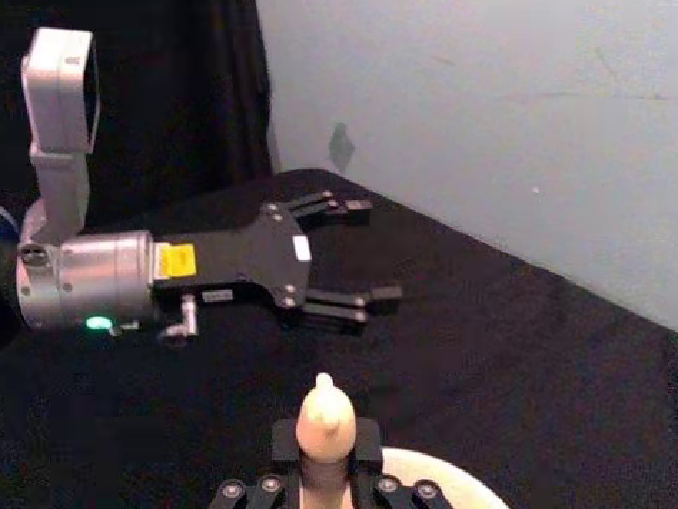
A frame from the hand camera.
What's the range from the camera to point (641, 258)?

0.477 meters

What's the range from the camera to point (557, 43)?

0.476 meters

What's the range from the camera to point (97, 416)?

0.416 meters

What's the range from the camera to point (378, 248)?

0.627 meters

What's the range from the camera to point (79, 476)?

0.365 meters

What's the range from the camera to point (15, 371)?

0.468 meters

